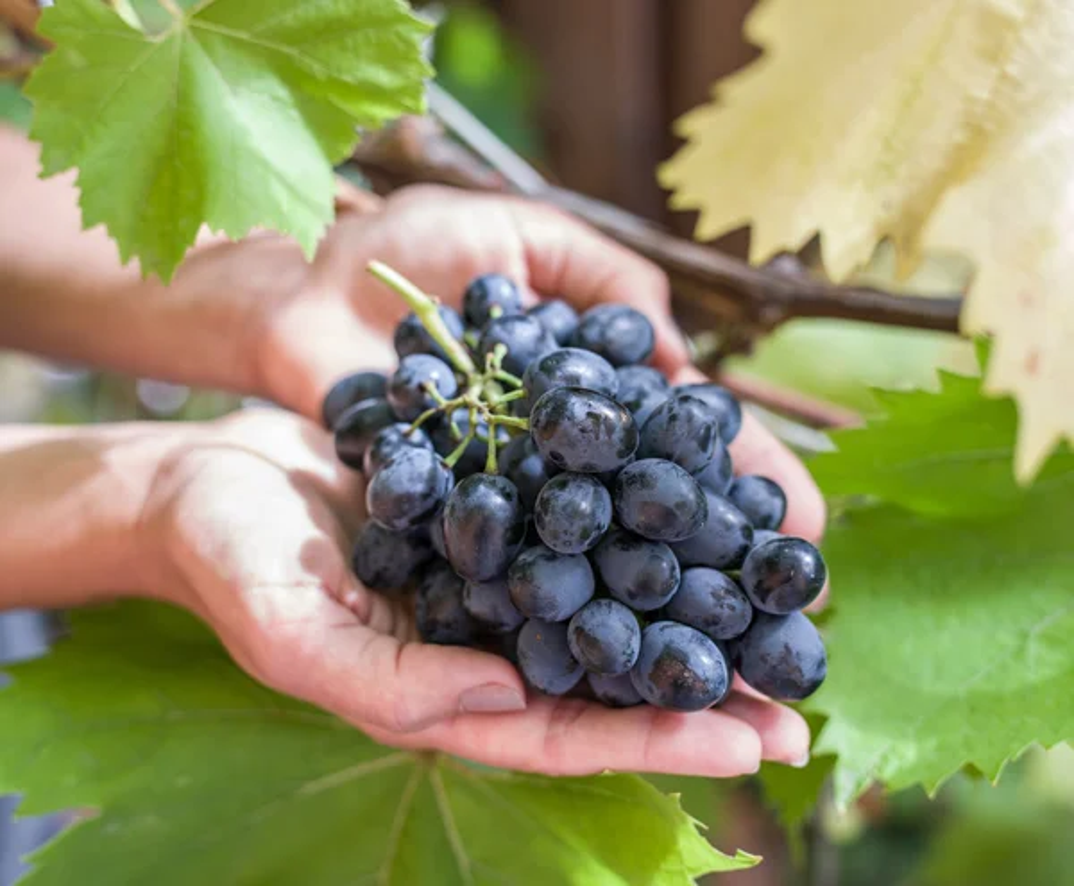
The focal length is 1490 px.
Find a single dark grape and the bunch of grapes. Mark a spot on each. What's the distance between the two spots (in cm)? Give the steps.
Single dark grape: pixel (484, 527), depth: about 36.6 cm
Bunch of grapes: pixel (575, 507), depth: about 36.0 cm
Gap across the image: about 2.3 cm
Depth gap = 36.6 - 36.0 = 0.6 cm
Distance = sqrt(gap across the image^2 + depth gap^2) = sqrt(2.3^2 + 0.6^2) = 2.4 cm
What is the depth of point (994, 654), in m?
0.416
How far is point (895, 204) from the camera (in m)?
0.405
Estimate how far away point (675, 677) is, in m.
0.359
